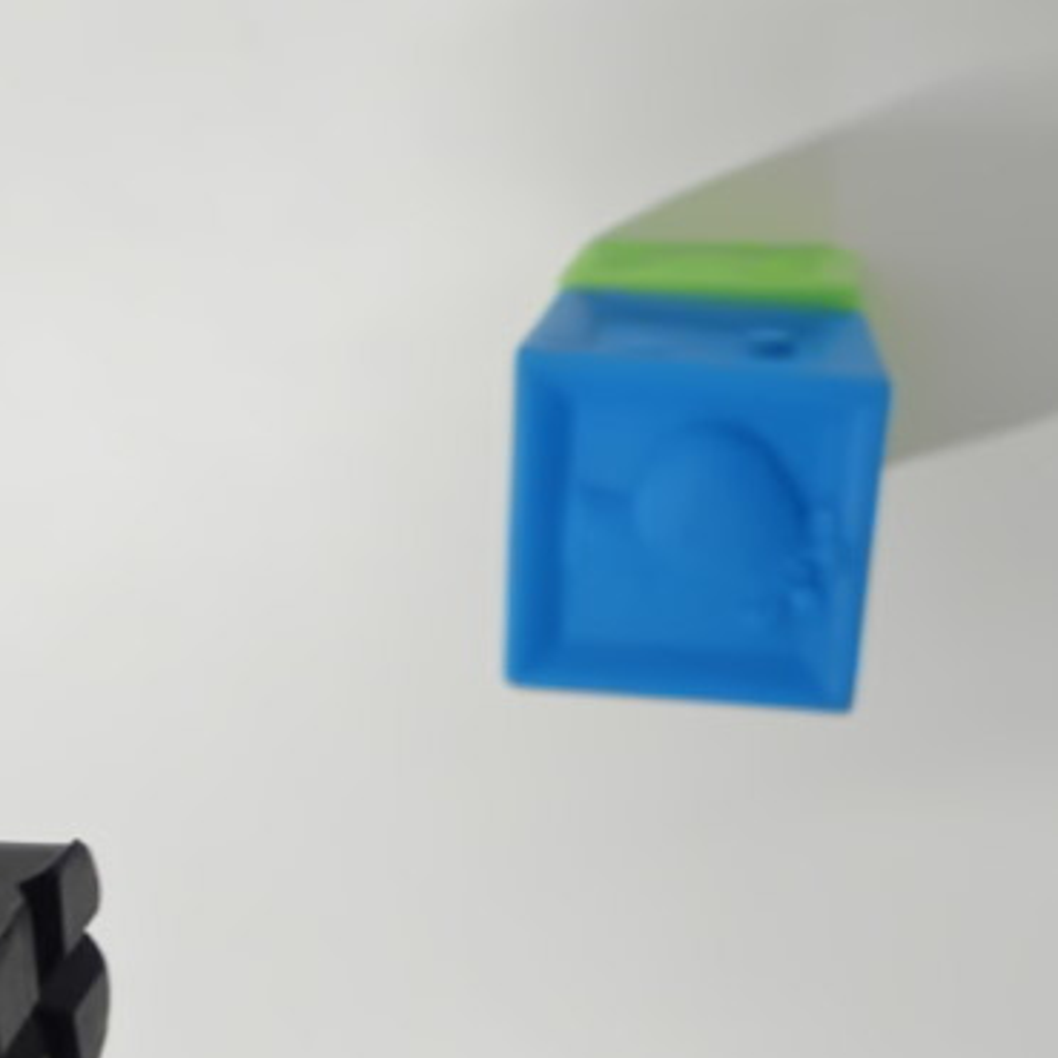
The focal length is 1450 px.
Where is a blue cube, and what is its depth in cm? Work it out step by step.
Pixel: (701, 437)
Endpoints: (513, 483), (873, 512)
Size in the image = sqrt((873 - 513)**2 + (512 - 483)**2) = 361 px
Actual size ~ 5.3 cm
Depth = focal length * actual size / size in the image = 1450 * 5.3 / 361 = 21.3 cm
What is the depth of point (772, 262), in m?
0.284
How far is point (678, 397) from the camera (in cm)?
21.0
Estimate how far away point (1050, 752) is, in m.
0.339
